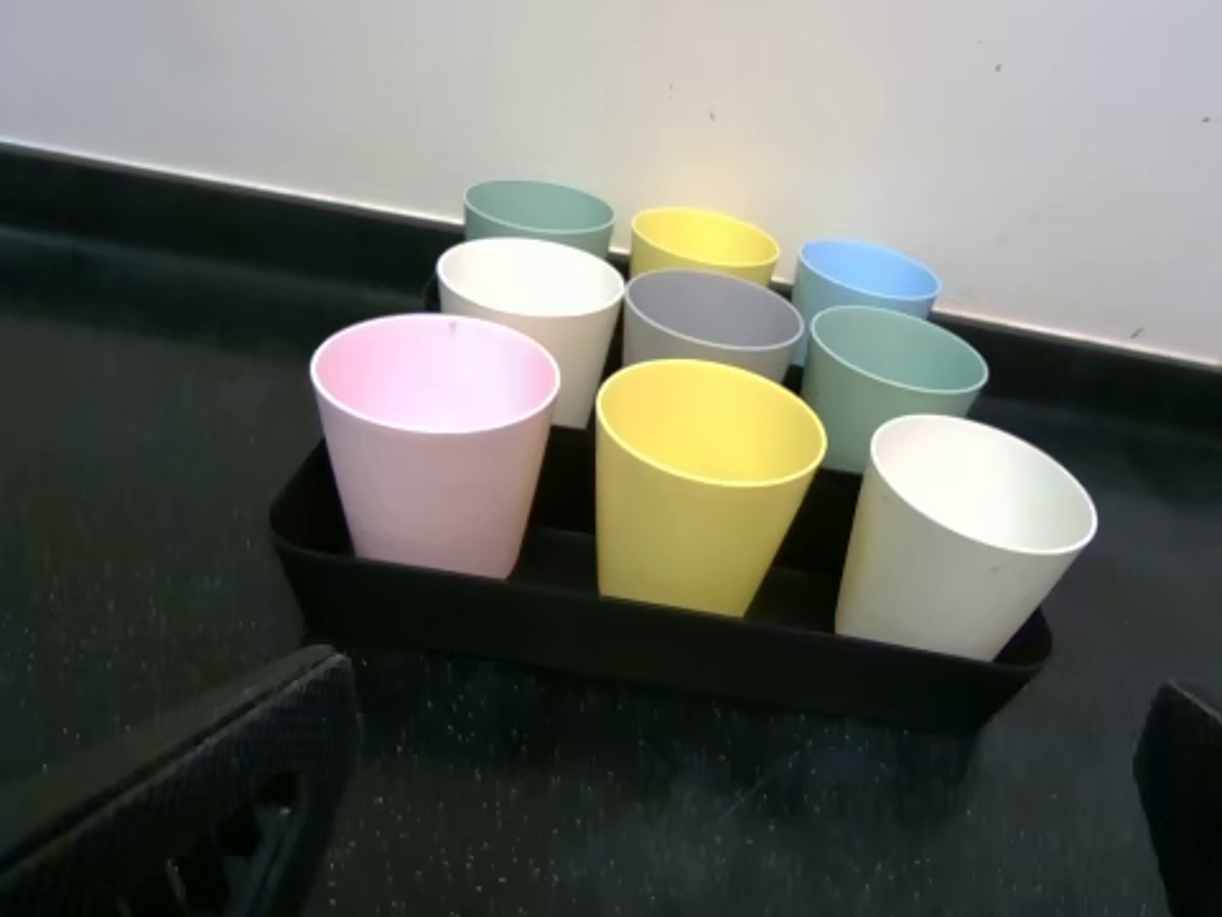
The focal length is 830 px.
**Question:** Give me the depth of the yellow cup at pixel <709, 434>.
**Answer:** about 31.2 centimeters

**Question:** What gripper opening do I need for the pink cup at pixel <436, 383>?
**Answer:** about 6.6 centimeters

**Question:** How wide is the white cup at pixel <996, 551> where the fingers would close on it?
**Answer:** about 6.5 centimeters

